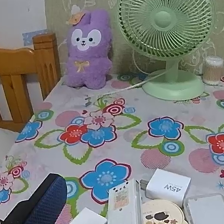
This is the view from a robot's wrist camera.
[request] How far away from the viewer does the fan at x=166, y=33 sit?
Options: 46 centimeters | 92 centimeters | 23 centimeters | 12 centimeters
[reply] 46 centimeters
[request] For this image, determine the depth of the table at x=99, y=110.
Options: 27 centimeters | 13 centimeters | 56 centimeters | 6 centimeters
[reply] 56 centimeters
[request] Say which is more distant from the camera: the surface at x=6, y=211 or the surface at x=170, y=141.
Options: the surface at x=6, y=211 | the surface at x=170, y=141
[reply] the surface at x=170, y=141
